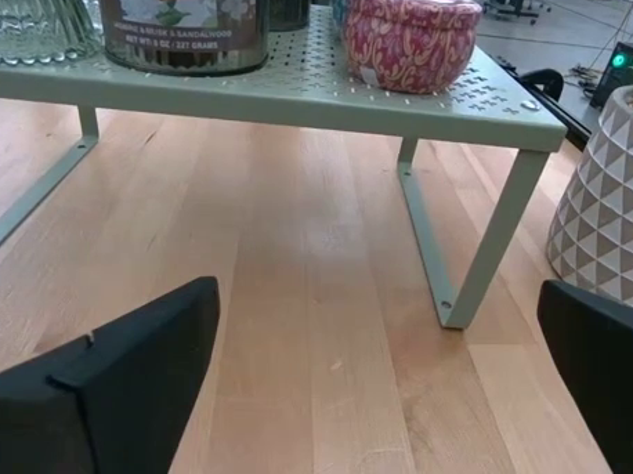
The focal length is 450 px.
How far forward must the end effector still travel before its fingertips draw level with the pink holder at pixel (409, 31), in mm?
About 107 millimeters.
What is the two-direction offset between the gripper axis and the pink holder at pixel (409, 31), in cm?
Right by 1.6 centimeters / up by 6.7 centimeters.
